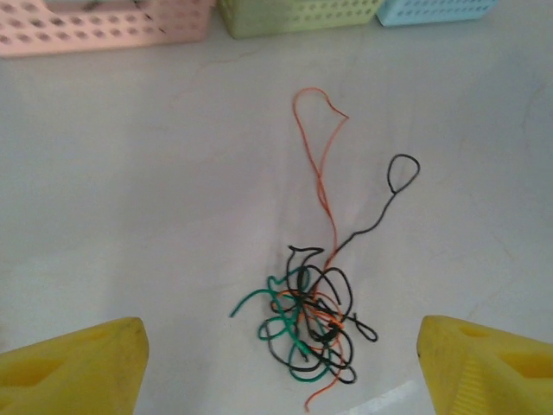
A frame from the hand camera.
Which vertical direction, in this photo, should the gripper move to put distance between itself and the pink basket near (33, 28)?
down

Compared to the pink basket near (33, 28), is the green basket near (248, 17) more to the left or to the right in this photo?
right

